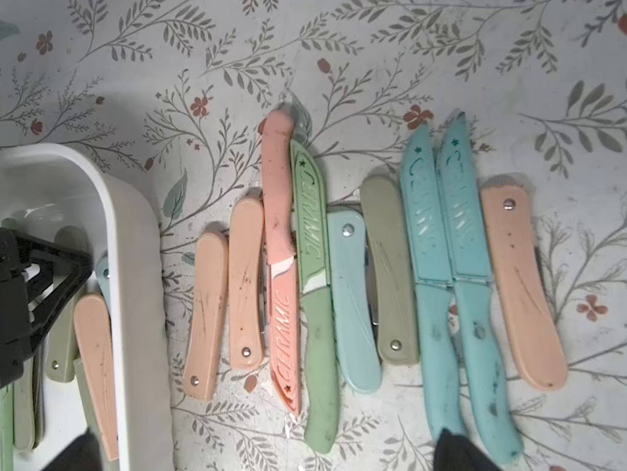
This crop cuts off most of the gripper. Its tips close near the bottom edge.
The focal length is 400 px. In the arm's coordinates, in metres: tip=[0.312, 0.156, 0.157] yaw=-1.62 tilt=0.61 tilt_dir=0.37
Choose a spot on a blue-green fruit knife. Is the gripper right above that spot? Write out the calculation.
Blue-green fruit knife: pixel (473, 277)
Spot straight below the gripper: (344, 348)
Error right in the image ~ 0.068 m
Error up in the image ~ 0.038 m
Image right, in the arm's axes = (cos(yaw), sin(yaw)) = (cos(-1.62), sin(-1.62)) = (-0.049, -0.999)
Image up, in the arm's axes = (-sin(yaw), cos(yaw)) = (0.999, -0.049)
Move = error right * image right + error up * image up = 0.068 * (-0.049, -0.999) + 0.038 * (0.999, -0.049) = (0.035, -0.070) m
New position = tip + move = (0.312, 0.156) + (0.035, -0.070) = (0.347, 0.086) m
Length of the move = sqrt(0.035**2 + (-0.070)**2) = 0.078 m
Lined up (within 0.02 m)? 0.078 >= 0.02, so no
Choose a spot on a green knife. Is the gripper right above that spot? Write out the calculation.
Green knife: pixel (310, 202)
Spot straight below the gripper: (344, 348)
Error right in the image ~ -0.019 m
Error up in the image ~ 0.079 m
Image right, in the arm's axes = (cos(yaw), sin(yaw)) = (cos(-1.62), sin(-1.62)) = (-0.049, -0.999)
Image up, in the arm's axes = (-sin(yaw), cos(yaw)) = (0.999, -0.049)
Move = error right * image right + error up * image up = -0.019 * (-0.049, -0.999) + 0.079 * (0.999, -0.049) = (0.080, 0.015) m
New position = tip + move = (0.312, 0.156) + (0.080, 0.015) = (0.392, 0.171) m
Length of the move = sqrt(0.080**2 + 0.015**2) = 0.081 m
Lined up (within 0.02 m)? 0.081 >= 0.02, so no
